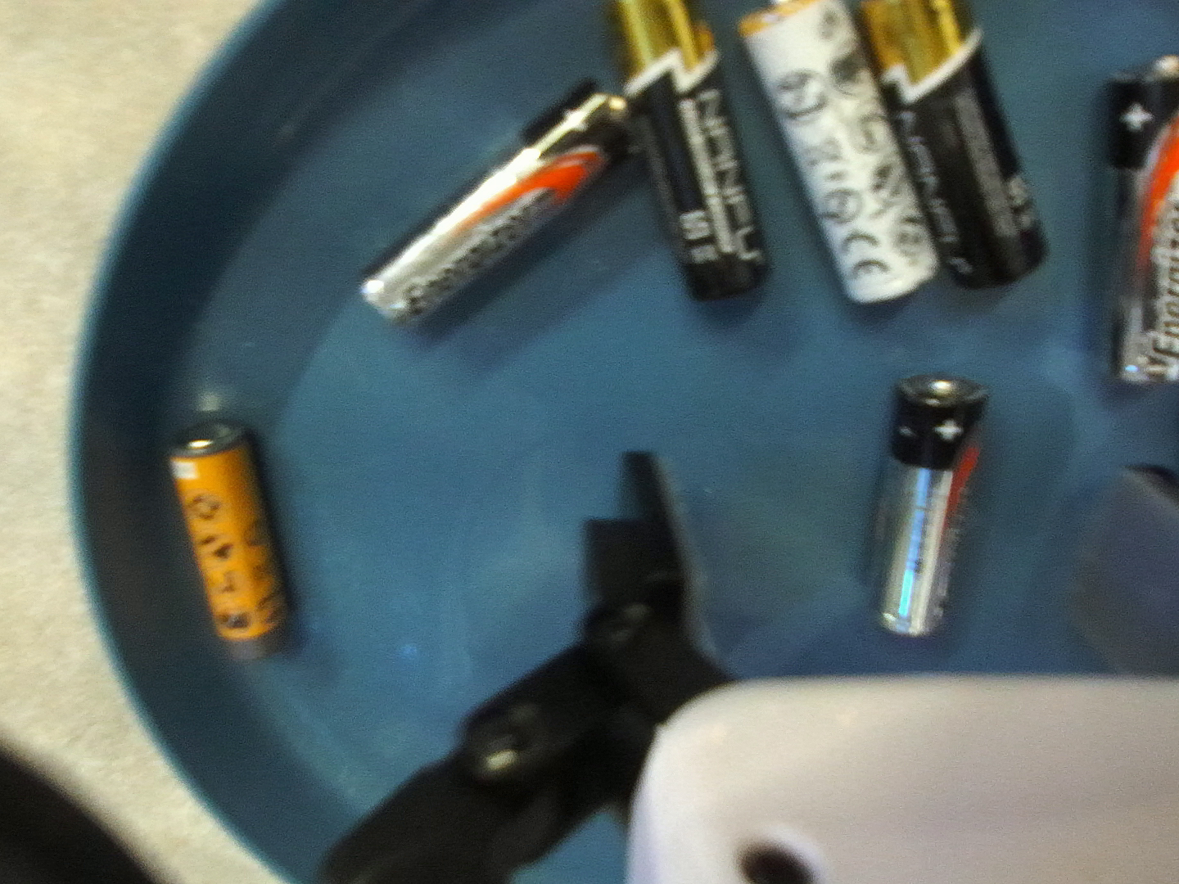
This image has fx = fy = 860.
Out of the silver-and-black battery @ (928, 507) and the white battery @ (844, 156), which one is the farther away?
The silver-and-black battery.
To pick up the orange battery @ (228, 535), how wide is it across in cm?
Approx. 1.5 cm.
